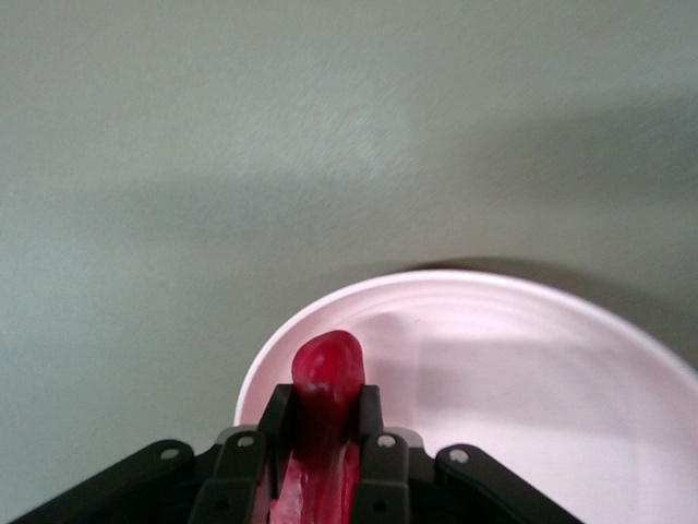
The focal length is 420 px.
I want to know how far the spot at pixel (488, 487) is from the red chili pepper @ (325, 385). Answer: The segment joining the spot at pixel (488, 487) and the red chili pepper @ (325, 385) has a length of 6.0 centimetres.
I want the one farther from the camera, the spot at pixel (230, 479) or the spot at pixel (480, 141). Answer: In terms of distance to the camera, between the spot at pixel (230, 479) and the spot at pixel (480, 141) the larger belongs to the spot at pixel (480, 141).
How far does the spot at pixel (567, 472) lie from the point of view of this shot? Answer: By my estimate, the spot at pixel (567, 472) is 16.4 centimetres from the camera.
depth of the red chili pepper @ (325, 385) Answer: The camera is separated from the red chili pepper @ (325, 385) by 14.0 centimetres.
